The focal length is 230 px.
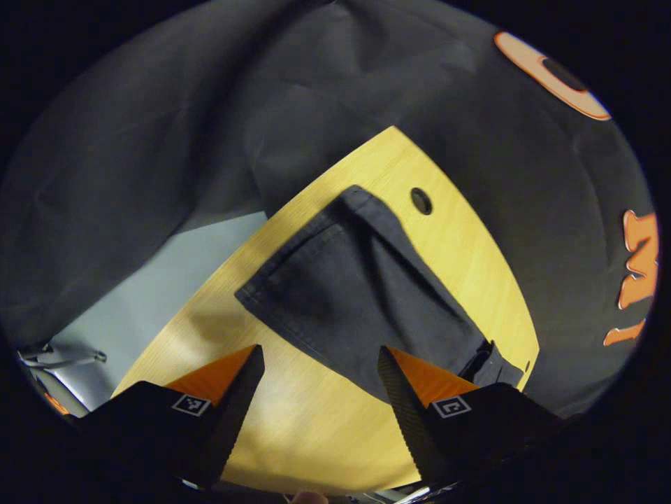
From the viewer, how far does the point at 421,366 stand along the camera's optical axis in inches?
4.22

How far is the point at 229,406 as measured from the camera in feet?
0.21

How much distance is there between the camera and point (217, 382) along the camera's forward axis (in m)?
0.08

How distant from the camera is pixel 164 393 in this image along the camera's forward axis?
5.5 cm

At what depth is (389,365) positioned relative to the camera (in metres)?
0.12

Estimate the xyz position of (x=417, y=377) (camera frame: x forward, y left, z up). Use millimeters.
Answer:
(96, -45, -75)

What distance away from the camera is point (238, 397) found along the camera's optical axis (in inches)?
3.14

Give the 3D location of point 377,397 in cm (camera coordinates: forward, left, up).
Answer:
(23.3, -5.9, -21.5)

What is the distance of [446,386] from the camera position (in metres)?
0.08

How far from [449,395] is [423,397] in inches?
0.51

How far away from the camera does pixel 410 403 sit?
0.08 m

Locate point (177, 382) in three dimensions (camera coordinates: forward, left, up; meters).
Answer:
(0.070, 0.075, -0.072)

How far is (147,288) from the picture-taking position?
2.411ft
